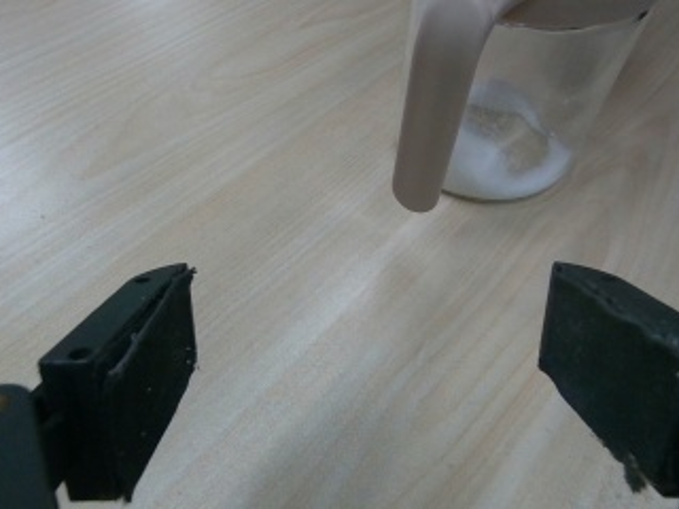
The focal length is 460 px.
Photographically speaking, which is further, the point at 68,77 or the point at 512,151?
the point at 68,77

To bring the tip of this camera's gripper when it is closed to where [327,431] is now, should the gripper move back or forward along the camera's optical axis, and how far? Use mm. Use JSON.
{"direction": "forward", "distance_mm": 28}

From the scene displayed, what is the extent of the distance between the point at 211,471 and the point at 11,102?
225mm

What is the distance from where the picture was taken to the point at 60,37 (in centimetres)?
28.0

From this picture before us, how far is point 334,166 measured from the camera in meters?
0.21

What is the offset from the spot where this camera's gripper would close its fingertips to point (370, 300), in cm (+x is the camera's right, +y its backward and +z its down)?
(0.3, -5.6, 0.9)

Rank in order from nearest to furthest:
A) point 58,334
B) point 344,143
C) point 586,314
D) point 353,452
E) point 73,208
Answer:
point 586,314 < point 353,452 < point 58,334 < point 73,208 < point 344,143

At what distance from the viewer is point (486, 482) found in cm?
13.3

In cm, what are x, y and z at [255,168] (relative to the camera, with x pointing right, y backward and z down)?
(-3.8, -21.1, -3.9)

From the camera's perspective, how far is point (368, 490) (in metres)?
0.13

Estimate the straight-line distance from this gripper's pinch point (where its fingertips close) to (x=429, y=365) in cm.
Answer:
5.5

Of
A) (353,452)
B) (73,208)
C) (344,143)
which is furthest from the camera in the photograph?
(344,143)

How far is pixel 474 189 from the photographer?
19.2cm

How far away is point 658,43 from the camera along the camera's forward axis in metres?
0.28

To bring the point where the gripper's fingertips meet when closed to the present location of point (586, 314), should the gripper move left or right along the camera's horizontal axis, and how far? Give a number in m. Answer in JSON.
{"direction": "right", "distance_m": 0.037}

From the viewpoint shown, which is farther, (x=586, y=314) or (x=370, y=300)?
(x=370, y=300)

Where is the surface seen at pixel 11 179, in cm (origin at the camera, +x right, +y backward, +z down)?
(-14.9, -20.6, -3.4)

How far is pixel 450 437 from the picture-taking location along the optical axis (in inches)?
5.54

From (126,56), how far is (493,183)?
22.2cm

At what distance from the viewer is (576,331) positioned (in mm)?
87

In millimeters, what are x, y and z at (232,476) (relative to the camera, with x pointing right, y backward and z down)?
(-31, -134, 65)

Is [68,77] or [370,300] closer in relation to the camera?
[370,300]

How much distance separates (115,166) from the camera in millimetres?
211

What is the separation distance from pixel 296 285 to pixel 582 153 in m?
0.15

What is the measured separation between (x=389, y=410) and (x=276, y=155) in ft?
0.42

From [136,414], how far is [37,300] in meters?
0.13

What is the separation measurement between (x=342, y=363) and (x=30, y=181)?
16.5 cm
